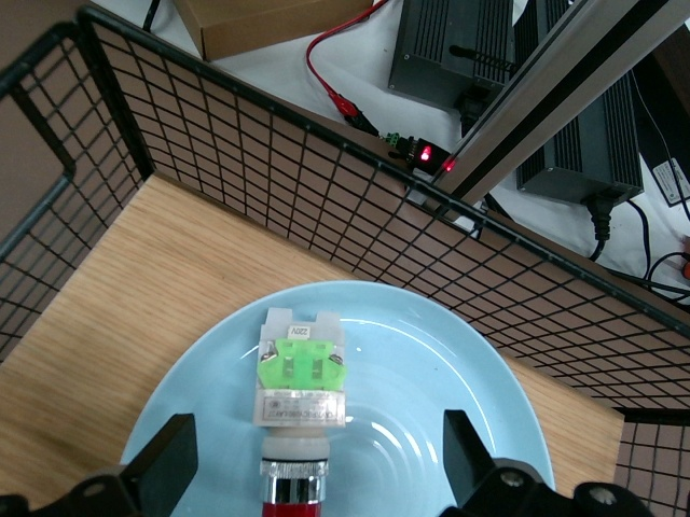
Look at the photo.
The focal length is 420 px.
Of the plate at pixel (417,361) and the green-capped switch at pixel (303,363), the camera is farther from the plate.
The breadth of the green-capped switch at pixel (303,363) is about 1.9 cm.
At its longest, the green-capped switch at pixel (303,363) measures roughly 3.5 cm.
